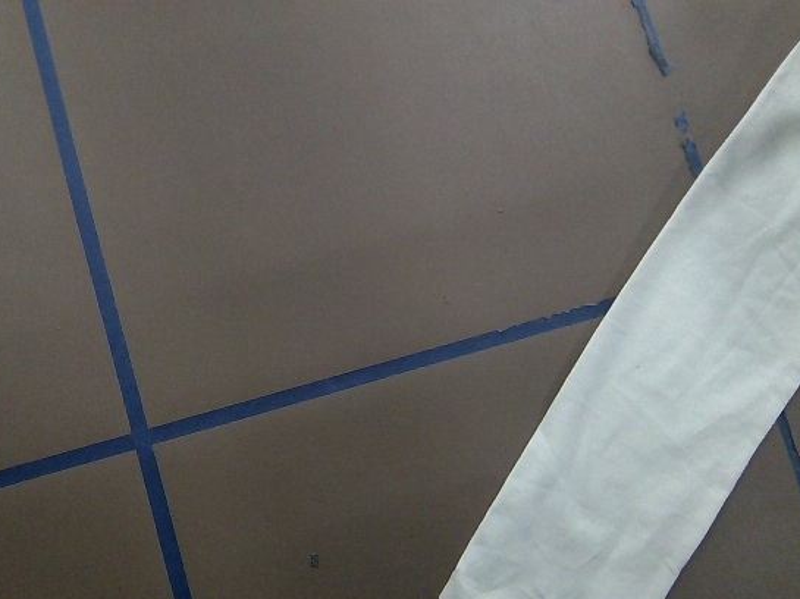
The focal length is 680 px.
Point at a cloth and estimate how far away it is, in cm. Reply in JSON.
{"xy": [699, 353], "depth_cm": 44.5}
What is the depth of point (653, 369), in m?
0.440
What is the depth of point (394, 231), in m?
0.438
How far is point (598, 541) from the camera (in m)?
0.422
